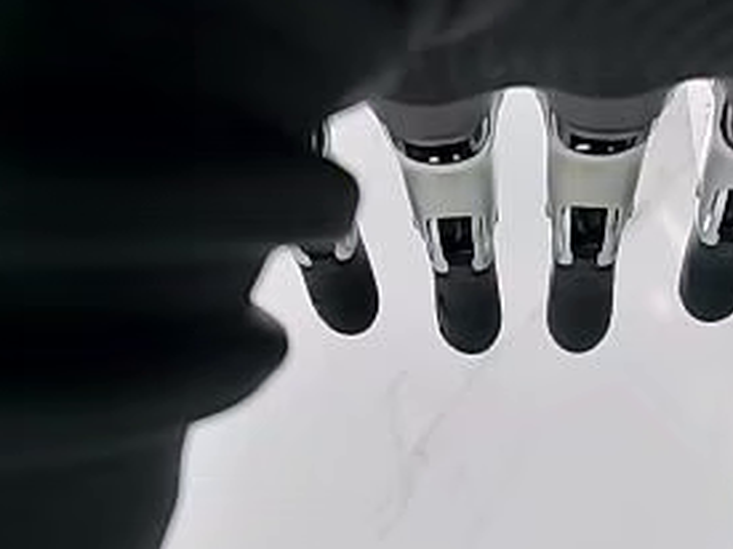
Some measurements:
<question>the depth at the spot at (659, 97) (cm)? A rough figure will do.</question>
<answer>11 centimetres.</answer>
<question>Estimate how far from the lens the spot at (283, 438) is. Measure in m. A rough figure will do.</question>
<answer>0.99 metres.</answer>
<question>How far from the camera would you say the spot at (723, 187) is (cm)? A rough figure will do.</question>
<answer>14 centimetres.</answer>
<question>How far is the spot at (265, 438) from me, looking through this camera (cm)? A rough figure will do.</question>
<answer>101 centimetres.</answer>
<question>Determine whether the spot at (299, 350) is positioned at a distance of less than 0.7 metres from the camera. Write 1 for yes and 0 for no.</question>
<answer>0</answer>
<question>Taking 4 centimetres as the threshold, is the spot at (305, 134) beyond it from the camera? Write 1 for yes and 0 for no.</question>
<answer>1</answer>
